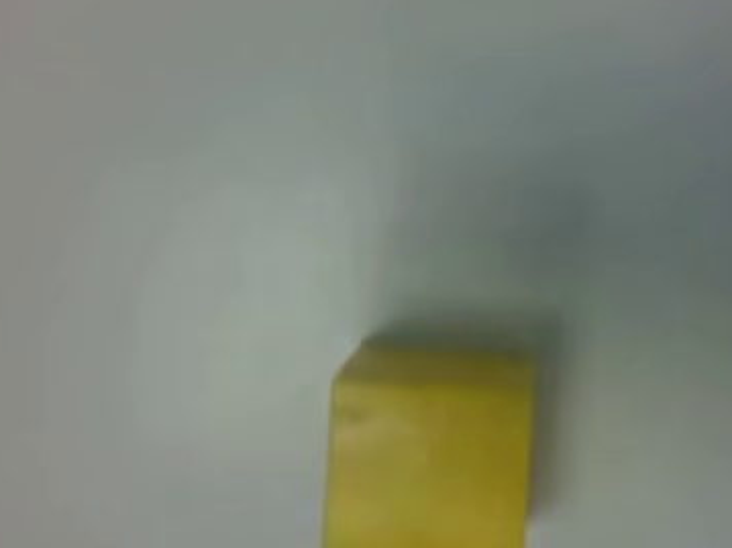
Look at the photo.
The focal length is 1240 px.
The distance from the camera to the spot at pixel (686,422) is 0.26 meters.
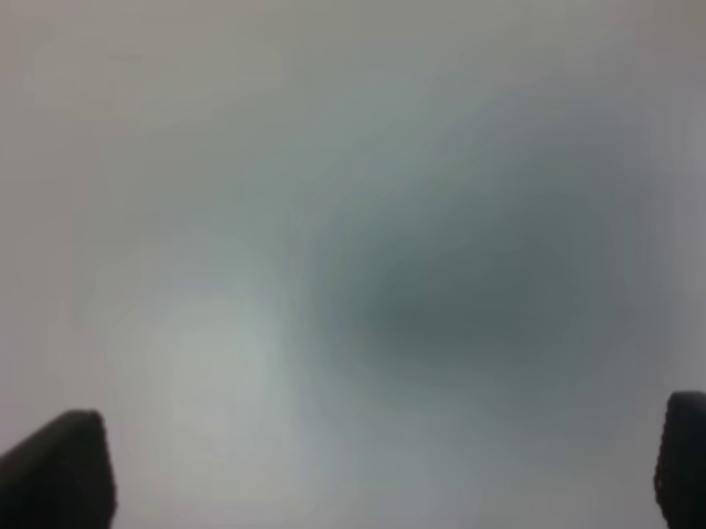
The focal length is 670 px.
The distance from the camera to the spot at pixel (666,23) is 0.29 meters.
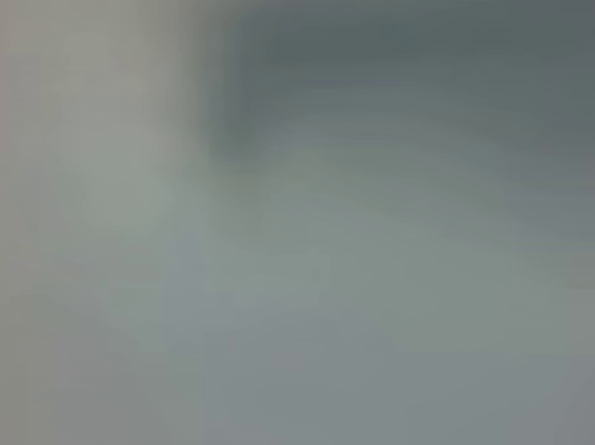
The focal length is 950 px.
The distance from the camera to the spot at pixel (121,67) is 0.17 meters.
